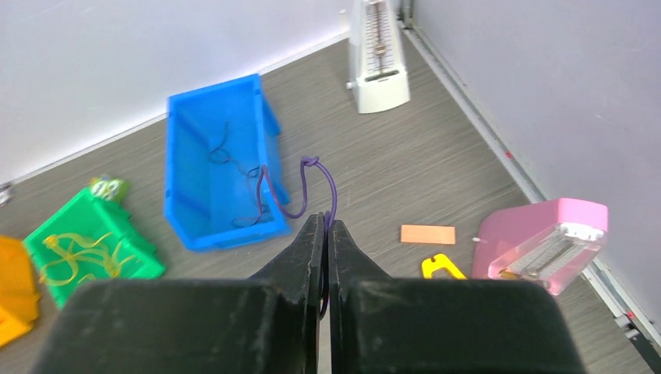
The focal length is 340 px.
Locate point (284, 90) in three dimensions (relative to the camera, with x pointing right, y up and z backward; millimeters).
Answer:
(-92, 186, -643)

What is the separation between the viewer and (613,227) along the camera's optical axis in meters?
0.434

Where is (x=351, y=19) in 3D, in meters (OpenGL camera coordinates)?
(0.029, 0.249, -0.496)

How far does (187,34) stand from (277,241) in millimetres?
383

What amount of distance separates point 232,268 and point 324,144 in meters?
0.252

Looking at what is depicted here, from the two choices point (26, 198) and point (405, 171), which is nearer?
point (405, 171)

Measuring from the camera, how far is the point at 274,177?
1.622 feet

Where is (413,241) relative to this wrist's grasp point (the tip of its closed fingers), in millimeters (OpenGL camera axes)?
(119, -59, -334)

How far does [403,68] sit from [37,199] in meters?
0.713

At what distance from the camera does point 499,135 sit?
55.8 centimetres

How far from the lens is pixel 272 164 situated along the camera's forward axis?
0.498 m

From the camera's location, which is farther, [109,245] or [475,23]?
[109,245]

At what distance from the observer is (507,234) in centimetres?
38.2

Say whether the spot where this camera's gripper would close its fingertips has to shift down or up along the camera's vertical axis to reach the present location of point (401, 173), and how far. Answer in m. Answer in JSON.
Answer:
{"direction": "up", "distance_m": 0.040}

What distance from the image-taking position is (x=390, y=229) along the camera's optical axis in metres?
0.508

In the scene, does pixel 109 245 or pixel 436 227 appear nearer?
pixel 436 227

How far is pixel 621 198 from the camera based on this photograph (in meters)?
0.403

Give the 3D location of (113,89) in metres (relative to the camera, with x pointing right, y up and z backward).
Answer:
(-0.392, 0.177, -0.597)

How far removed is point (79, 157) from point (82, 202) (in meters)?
0.189

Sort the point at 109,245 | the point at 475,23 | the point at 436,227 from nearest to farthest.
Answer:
1. the point at 436,227
2. the point at 475,23
3. the point at 109,245

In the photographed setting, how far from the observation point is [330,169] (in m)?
0.562

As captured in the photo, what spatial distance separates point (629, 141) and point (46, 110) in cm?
85.5

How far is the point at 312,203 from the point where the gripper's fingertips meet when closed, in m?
0.395

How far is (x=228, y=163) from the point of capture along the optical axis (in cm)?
59.3

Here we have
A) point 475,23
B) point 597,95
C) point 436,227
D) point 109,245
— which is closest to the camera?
point 597,95

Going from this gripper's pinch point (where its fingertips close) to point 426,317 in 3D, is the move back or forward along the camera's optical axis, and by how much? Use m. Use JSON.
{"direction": "back", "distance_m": 0.117}

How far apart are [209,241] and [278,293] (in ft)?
1.580
